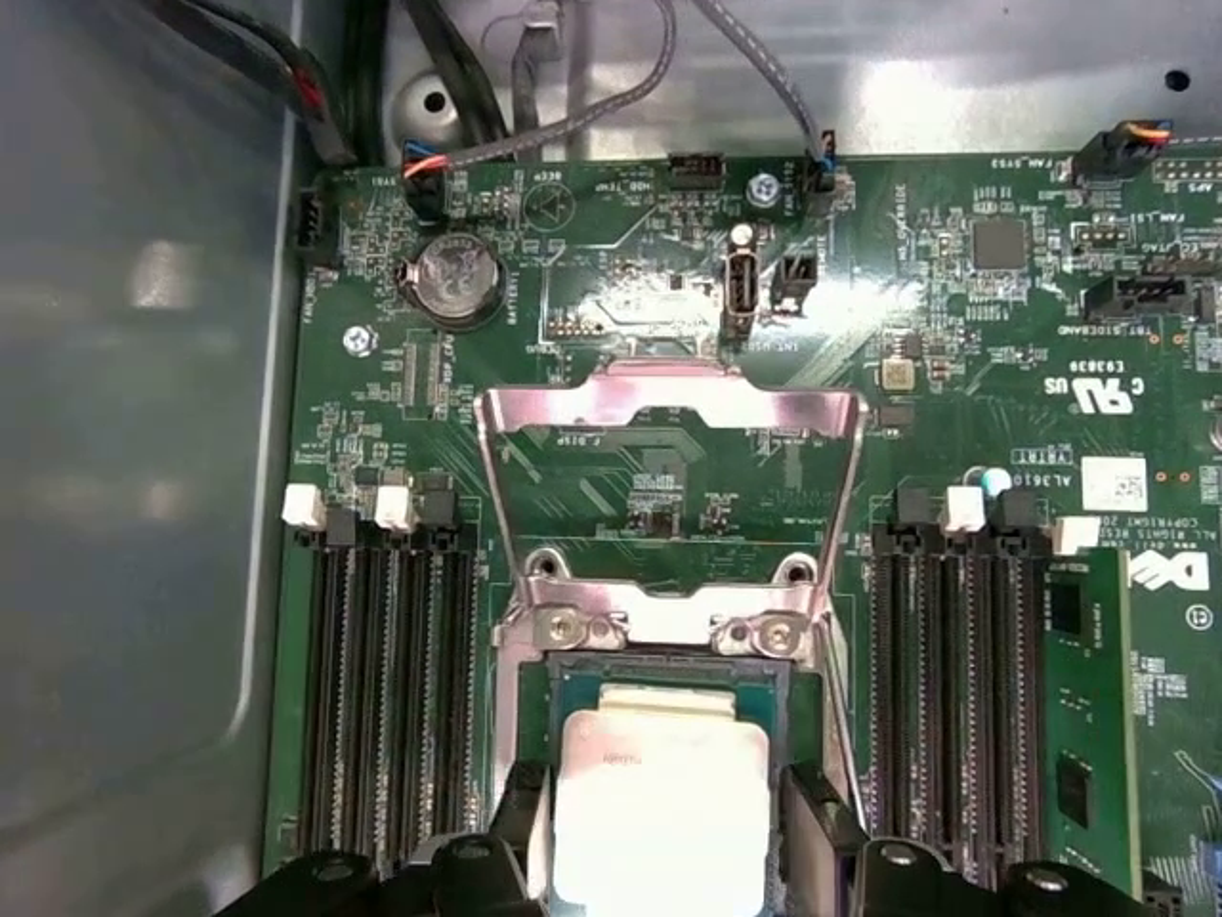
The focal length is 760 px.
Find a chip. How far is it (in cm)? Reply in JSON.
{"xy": [999, 239], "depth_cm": 16.8}
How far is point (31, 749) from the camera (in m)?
0.113
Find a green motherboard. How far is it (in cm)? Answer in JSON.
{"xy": [961, 268], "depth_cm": 16.9}
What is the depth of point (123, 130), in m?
0.129
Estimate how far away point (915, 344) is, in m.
0.167
